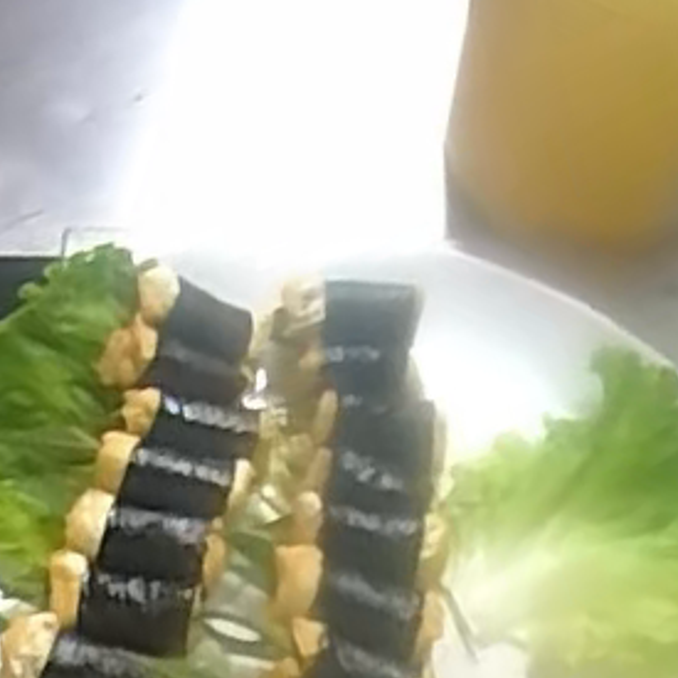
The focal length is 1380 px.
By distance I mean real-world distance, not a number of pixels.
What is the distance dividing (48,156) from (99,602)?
0.284m

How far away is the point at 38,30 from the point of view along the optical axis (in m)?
0.725

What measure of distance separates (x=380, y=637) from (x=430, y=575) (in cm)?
3.1

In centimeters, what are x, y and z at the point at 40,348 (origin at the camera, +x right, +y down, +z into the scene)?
(-11.2, 0.4, 51.4)

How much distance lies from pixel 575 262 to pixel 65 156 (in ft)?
0.839

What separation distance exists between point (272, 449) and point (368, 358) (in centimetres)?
5.3

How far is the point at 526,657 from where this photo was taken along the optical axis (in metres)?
0.506

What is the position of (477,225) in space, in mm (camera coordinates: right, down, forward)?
(66, -54, 662)

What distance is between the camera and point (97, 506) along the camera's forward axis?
1.614 ft

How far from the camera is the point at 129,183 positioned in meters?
0.691

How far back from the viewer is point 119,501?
49.5 cm

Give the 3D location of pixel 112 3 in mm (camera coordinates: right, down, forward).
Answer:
(-124, -184, 743)

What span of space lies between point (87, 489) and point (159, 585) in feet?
0.148

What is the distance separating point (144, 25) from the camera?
2.414 feet

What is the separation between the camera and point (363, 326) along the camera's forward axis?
21.55 inches

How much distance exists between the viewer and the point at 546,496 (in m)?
0.533

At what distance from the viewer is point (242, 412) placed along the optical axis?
523mm

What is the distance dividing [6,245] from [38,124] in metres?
0.085
